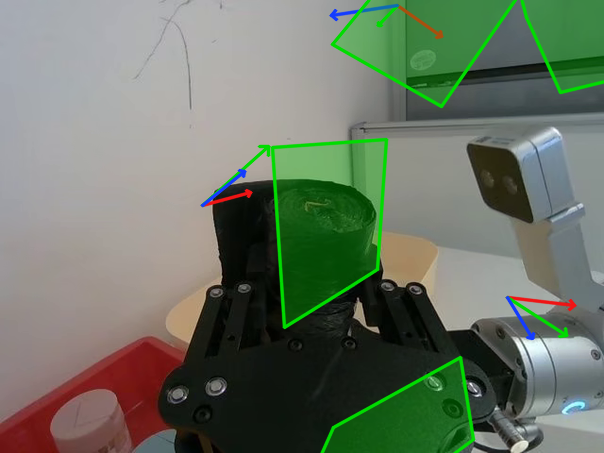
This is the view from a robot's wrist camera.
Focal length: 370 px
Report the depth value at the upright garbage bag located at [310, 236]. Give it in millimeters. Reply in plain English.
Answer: That's 142 mm.
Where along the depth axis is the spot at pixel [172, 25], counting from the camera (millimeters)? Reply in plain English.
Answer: Its depth is about 417 mm.
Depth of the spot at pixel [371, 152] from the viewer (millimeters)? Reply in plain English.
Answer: 803 mm.
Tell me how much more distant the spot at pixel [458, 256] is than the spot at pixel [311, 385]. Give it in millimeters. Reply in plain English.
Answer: Around 637 mm, I think.
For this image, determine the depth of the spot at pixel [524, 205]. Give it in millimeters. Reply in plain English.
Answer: Roughly 171 mm from the viewpoint.
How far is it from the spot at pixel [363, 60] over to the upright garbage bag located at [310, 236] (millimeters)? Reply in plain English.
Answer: approx 762 mm
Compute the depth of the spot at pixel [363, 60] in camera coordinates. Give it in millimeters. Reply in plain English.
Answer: Maybe 799 mm.
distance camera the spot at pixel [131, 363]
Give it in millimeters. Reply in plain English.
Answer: That's 391 mm.
